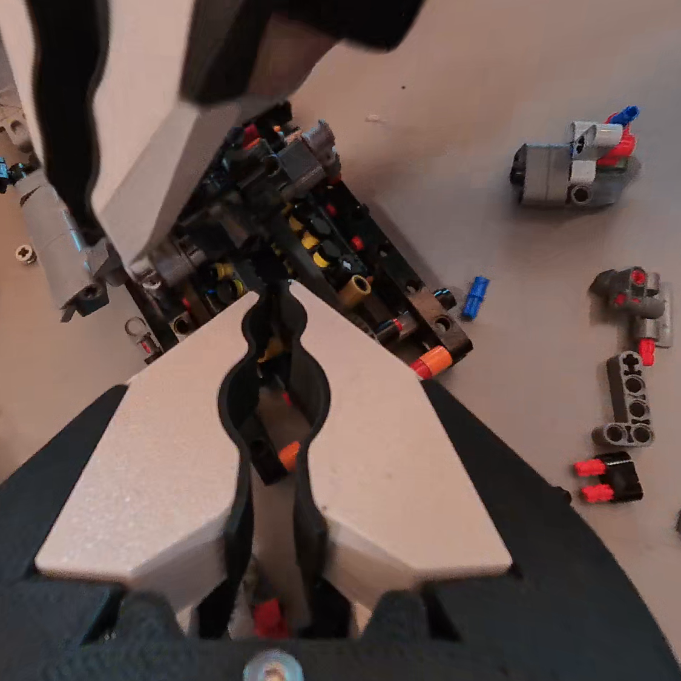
(1) What's the depth of the point at column 321, row 82 in this frame? Use m.
Solution: 0.217 metres
(2) Please report the distance between the lens and the blue pin seen at column 476, row 296. Use m.
Solution: 0.186 metres
(3) Checking: how far is the point at column 581, row 68 from my camera right now? Use m.
Solution: 0.219 metres
(4) Which is closest to the camera between the part-built lego car seen at column 299, row 226 and the grey sub-assembly seen at column 573, row 169?
Solution: The part-built lego car
